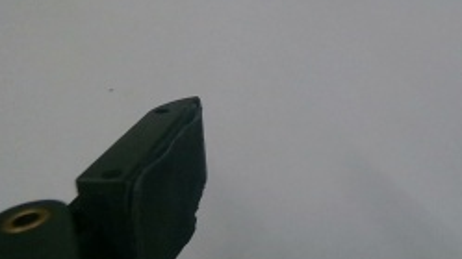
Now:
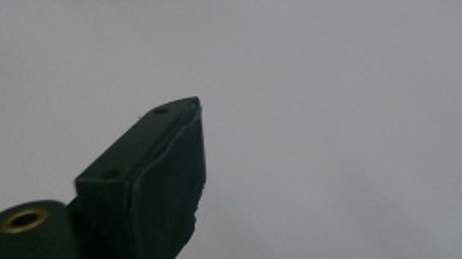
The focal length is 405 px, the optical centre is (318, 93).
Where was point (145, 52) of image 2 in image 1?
[120, 27]
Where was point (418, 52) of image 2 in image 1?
[409, 26]
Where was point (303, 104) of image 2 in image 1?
[286, 78]
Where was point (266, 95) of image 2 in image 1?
[247, 69]
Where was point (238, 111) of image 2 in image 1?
[217, 86]
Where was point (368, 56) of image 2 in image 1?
[356, 30]
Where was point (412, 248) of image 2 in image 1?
[400, 225]
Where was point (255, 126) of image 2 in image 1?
[234, 101]
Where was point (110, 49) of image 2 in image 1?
[82, 23]
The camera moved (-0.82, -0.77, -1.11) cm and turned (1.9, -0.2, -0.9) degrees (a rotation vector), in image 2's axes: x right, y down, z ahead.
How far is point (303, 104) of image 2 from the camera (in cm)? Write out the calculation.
In image 1: (286, 78)
Lens distortion: small
With the camera's turn undone = (286, 78) rotated by (-1.9, 0.2, 0.9) degrees = (288, 91)
Disparity in x = 288 − 303 = -15 px
Pixels from centre = 288 − 318 = -30 px
Depth = (focal length × move right − pixels from centre × move ahead) ÷ disparity = (405 × (-0.82) − (-30) × (-1.11)) ÷ (-15) = (-332.1 − 33.3) ÷ (-15) = -365.4 ÷ (-15) = 24.4 cm
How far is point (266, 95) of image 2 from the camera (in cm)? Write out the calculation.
In image 1: (247, 69)
Lens distortion: small
With the camera's turn undone = (247, 69) rotated by (-1.9, 0.2, 0.9) degrees = (249, 81)
Disparity in x = 249 − 266 = -17 px
Pixels from centre = 249 − 318 = -69 px
Depth = (focal length × move right − pixels from centre × move ahead) ÷ disparity = (405 × (-0.82) − (-69) × (-1.11)) ÷ (-17) = (-332.1 − 76.59) ÷ (-17) = -408.69 ÷ (-17) = 24.0 cm
